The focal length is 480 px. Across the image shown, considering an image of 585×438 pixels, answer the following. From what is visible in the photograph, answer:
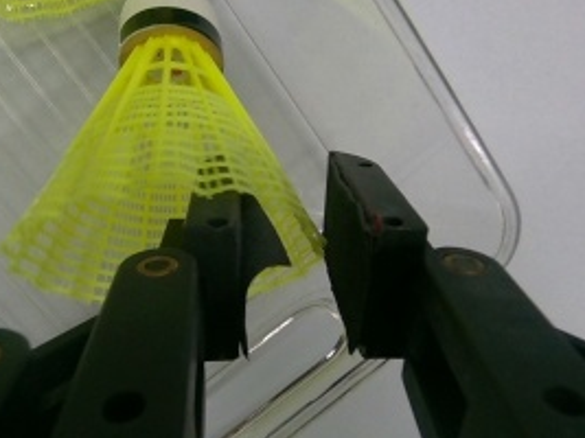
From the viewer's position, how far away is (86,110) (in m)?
0.136

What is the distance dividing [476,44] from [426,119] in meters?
0.031

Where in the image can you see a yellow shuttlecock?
(163, 167)

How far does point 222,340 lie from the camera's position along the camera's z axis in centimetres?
8.1

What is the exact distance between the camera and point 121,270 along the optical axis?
7.5cm

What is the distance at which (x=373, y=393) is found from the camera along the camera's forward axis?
171 mm

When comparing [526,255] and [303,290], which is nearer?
[303,290]

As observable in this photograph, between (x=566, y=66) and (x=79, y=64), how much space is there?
16.5cm

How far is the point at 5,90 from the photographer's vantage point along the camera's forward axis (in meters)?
0.130

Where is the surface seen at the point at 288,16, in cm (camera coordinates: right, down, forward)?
(-0.2, -6.3, 14.7)

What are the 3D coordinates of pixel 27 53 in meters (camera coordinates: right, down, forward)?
(-0.076, -0.047, 0.130)

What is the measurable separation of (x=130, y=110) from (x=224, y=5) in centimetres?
5.7

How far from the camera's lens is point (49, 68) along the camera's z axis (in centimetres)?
13.2

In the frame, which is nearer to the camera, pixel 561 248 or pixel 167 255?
pixel 167 255

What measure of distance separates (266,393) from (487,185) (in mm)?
106

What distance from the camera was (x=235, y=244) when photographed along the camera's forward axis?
0.272 ft

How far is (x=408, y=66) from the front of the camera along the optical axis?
0.160 m

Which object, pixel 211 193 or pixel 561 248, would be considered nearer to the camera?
pixel 211 193
